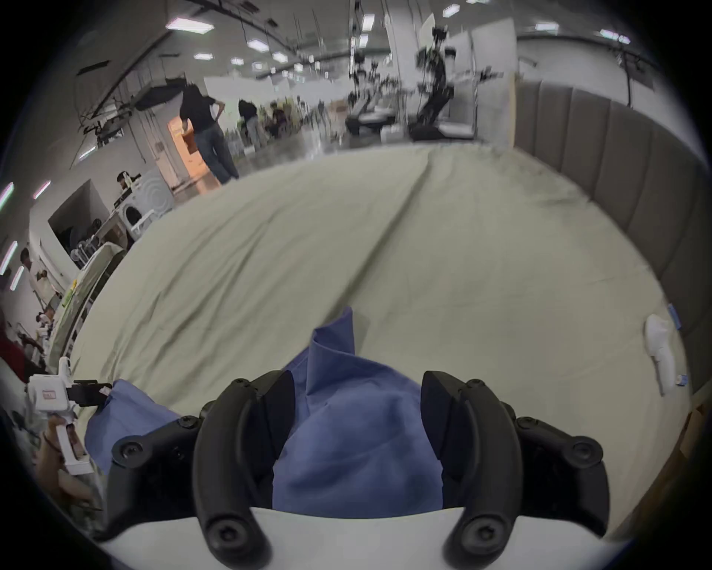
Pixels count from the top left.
<question>closest to cam between the point at (185,368) and the point at (172,301)?</question>
<answer>point at (185,368)</answer>
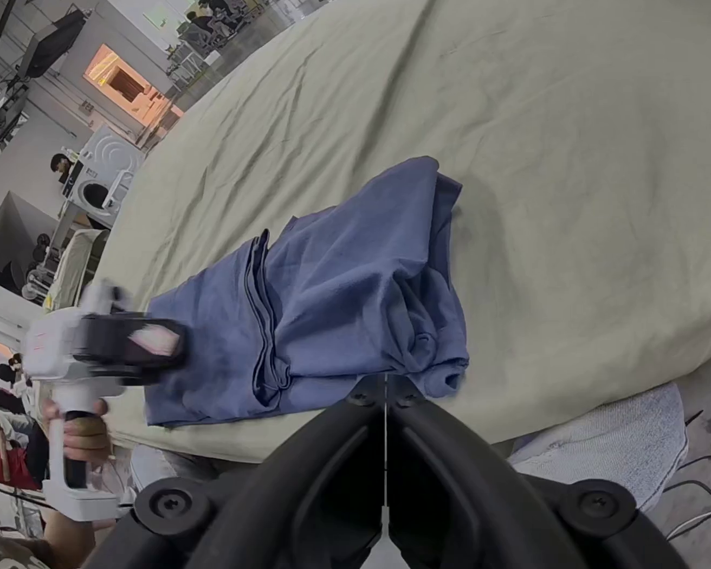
<question>closest to cam between the point at (223,426) and the point at (325,379)?</question>
<answer>point at (325,379)</answer>
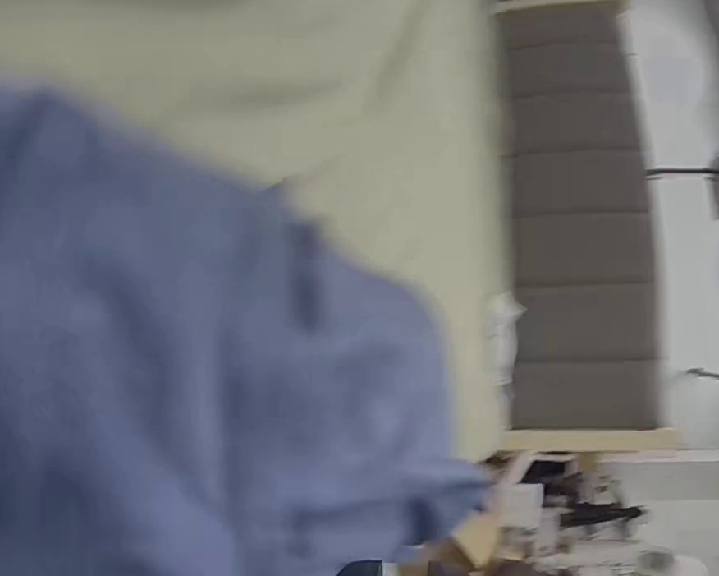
<question>closest to cam between the point at (628,55) and the point at (439,76)?</question>
<answer>point at (439,76)</answer>
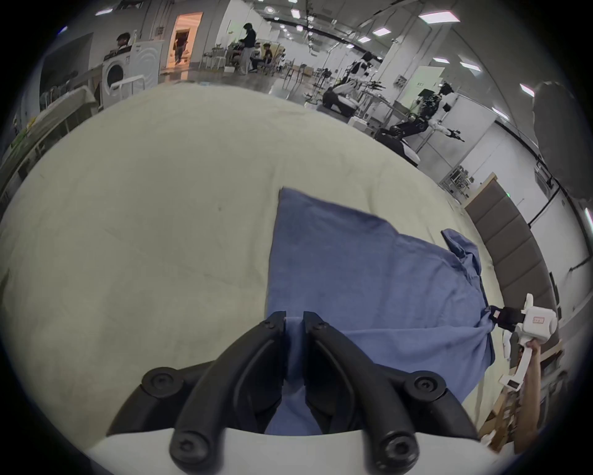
<question>closest to cam between the point at (435,250) and the point at (176,355)?</question>
<answer>point at (176,355)</answer>
